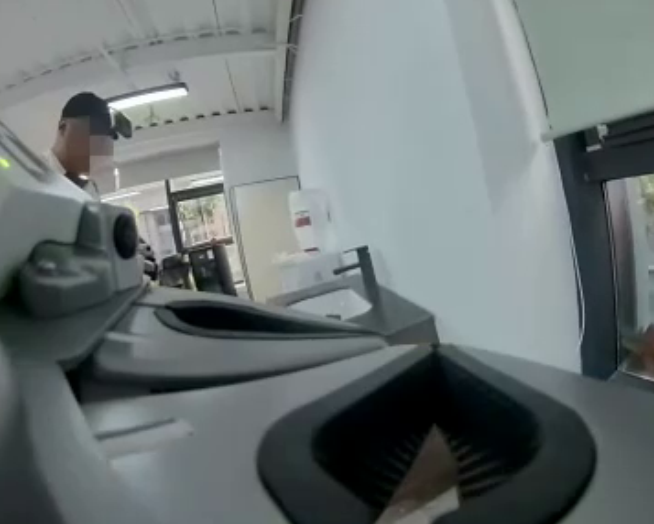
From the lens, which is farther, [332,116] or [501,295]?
[332,116]

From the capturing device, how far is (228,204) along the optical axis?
147.83 inches

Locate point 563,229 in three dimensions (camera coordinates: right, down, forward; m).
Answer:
(0.469, -0.051, 0.417)

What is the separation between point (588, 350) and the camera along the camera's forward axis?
1.487 ft

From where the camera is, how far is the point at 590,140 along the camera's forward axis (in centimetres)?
33.5

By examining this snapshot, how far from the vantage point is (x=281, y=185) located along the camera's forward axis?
358.2cm

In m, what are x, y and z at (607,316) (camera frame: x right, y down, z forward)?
(0.632, 0.166, 0.431)

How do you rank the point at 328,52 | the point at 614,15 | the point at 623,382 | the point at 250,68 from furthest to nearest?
the point at 250,68, the point at 328,52, the point at 623,382, the point at 614,15

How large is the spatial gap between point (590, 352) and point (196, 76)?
3.712 m

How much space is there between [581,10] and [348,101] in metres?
0.863

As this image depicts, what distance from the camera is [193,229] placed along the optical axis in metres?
4.073

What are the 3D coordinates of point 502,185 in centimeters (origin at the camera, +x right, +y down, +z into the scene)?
(29.0, -12.5, 38.5)

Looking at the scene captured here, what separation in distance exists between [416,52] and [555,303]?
620 mm

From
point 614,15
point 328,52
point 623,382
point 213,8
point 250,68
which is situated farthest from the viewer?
point 250,68

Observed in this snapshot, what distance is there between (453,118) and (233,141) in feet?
12.900

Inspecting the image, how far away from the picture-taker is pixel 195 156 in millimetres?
3954

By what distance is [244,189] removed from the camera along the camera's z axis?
3.610 meters

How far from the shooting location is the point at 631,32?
145mm

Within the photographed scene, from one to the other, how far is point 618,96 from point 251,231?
3679 mm

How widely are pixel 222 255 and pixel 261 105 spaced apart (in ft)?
6.724

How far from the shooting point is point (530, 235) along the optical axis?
15.91 inches

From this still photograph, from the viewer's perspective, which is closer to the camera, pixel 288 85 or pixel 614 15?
pixel 614 15
